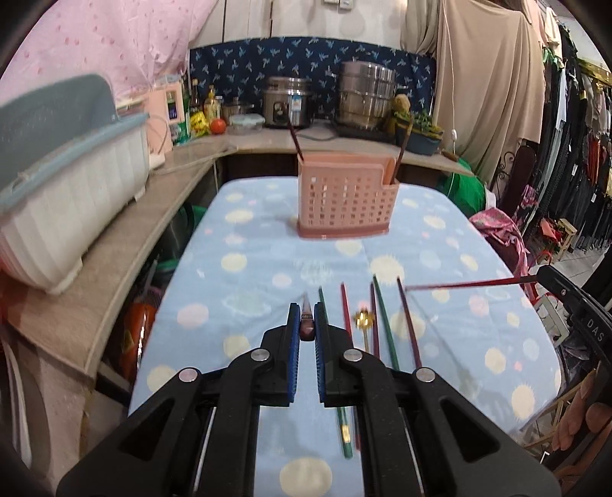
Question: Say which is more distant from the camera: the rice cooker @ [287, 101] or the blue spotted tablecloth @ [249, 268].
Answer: The rice cooker.

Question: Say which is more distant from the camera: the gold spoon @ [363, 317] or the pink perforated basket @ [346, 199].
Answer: The pink perforated basket.

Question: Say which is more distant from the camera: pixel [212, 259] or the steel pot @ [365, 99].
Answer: The steel pot @ [365, 99].

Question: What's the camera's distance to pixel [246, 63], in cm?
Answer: 98.1 cm.

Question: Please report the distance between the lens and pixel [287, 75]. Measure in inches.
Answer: 41.5 in.

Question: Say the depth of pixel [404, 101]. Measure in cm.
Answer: 95.7 cm.

